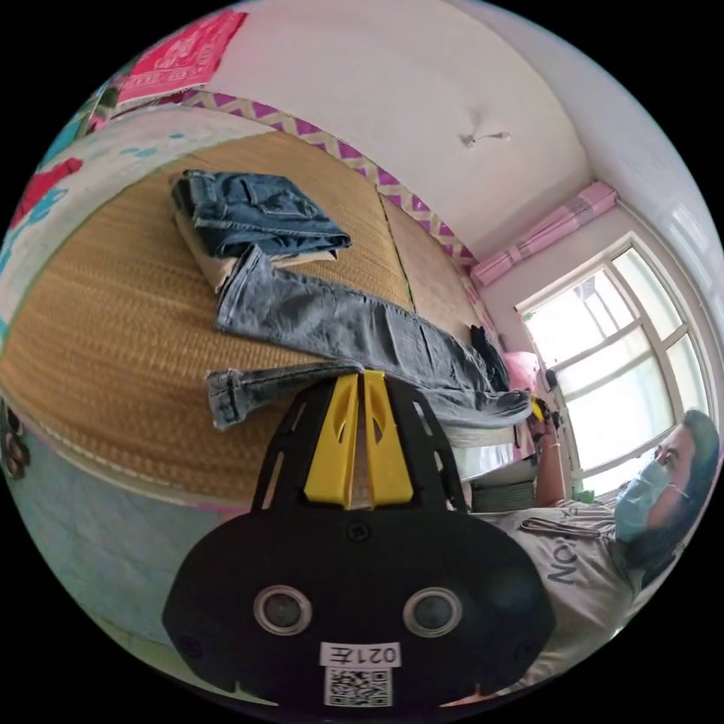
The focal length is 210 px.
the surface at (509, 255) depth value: 8 feet
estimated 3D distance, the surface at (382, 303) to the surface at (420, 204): 8 feet
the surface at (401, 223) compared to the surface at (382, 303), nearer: the surface at (382, 303)
